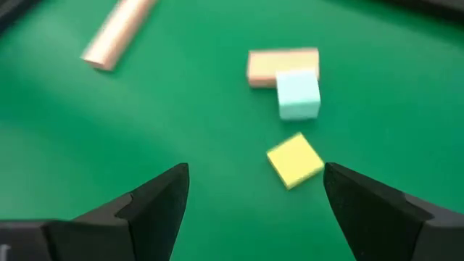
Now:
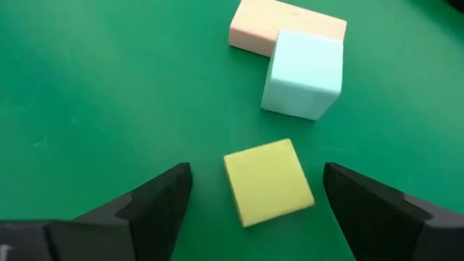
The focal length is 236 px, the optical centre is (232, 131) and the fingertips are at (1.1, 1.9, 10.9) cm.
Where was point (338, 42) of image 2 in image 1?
[313, 70]
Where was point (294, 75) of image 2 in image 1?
[292, 98]
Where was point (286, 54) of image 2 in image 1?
[284, 88]
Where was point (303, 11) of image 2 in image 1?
[288, 54]
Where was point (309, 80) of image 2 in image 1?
[301, 98]
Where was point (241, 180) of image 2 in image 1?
[280, 164]
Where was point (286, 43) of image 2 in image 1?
[282, 81]
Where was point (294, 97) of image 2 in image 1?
[297, 110]
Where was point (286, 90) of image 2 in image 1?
[292, 107]
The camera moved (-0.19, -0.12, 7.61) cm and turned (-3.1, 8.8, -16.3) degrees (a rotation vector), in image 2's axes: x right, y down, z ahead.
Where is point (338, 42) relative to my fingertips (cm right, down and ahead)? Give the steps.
Match in image 1: (313, 70)
Lens distortion: small
Without the rotation = (313, 70) rotated by (3.1, -8.8, 16.3) degrees = (290, 79)
Disparity in x = 290 - 338 = -48 px
Pixels from centre = 290 - 232 = 58 px
Depth = (focal length * move right - pixels from centre * move ahead) / disparity = (236 * (-0.19) - 58 * 7.61) / (-48) = (-44.84 - 441.38) / (-48) = -486.22 / (-48) = 10.1 cm
Right of the camera = (x - centre x) * depth / focal length = (338 - 232) * 10.1 / 236 = 4.5 cm
Down from the camera = (y - centre y) * depth / focal length = (42 - 131) * 10.1 / 236 = -3.8 cm
Offset = (right, down, depth) - fingertips = (4.5, -3.8, 10.1) - (1.1, 1.9, 10.9) = (3.4, -5.7, -0.8) cm
Between the fingers? no
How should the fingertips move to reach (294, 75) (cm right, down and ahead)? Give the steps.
Match in image 1: (292, 98)
Lens distortion: small
Without the rotation = (292, 98) rotated by (3.1, -8.8, 16.3) degrees = (264, 99)
Disparity in x = 264 - 294 = -30 px
Pixels from centre = 264 - 232 = 32 px
Depth = (focal length * move right - pixels from centre * move ahead) / disparity = (236 * (-0.19) - 32 * 7.61) / (-30) = (-44.84 - 243.52) / (-30) = -288.36 / (-30) = 9.6 cm
Right of the camera = (x - centre x) * depth / focal length = (294 - 232) * 9.6 / 236 = 2.5 cm
Down from the camera = (y - centre y) * depth / focal length = (75 - 131) * 9.6 / 236 = -2.3 cm
Offset = (right, down, depth) - fingertips = (2.5, -2.3, 9.6) - (1.1, 1.9, 10.9) = (1.4, -4.2, -1.3) cm
Between the fingers? no
